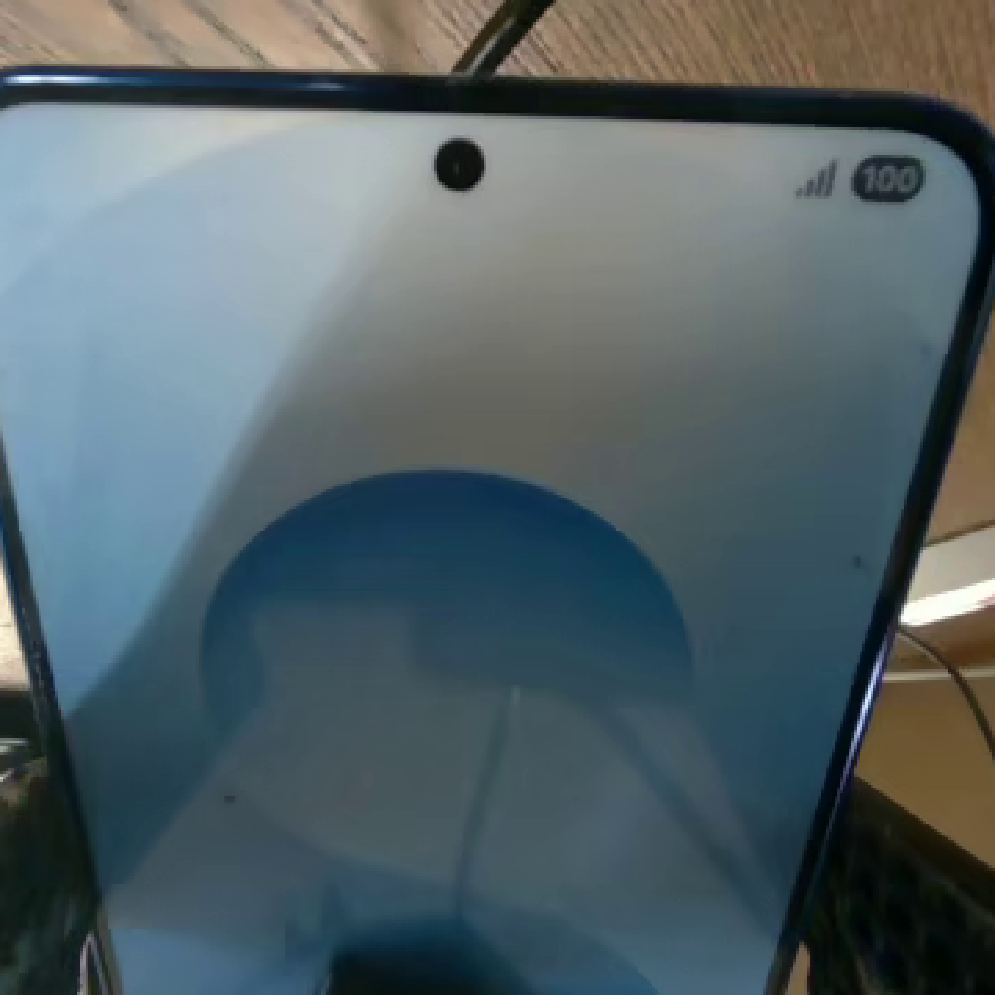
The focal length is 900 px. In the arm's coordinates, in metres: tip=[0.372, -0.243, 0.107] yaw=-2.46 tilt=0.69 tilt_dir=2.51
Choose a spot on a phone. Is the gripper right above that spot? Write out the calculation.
Phone: pixel (465, 368)
Going straight down, the gripper lands at: (453, 817)
Error right in the image: about 0.007 m
Error up in the image: about 0.046 m
Image right, in the arm's axes = (cos(yaw), sin(yaw)) = (cos(-2.46), sin(-2.46)) = (-0.777, -0.630)
Image up, in the arm's axes = (-sin(yaw), cos(yaw)) = (0.630, -0.777)
Move = error right * image right + error up * image up = 0.007 * (-0.777, -0.630) + 0.046 * (0.630, -0.777) = (0.024, -0.040) m
Target = tip + move = (0.372, -0.243) + (0.024, -0.040) = (0.396, -0.283) m
Distance to move = sqrt(0.024^2 + (-0.040)^2) = 0.047 m
Lined up (within 0.02 m)? 0.047 >= 0.02, so no
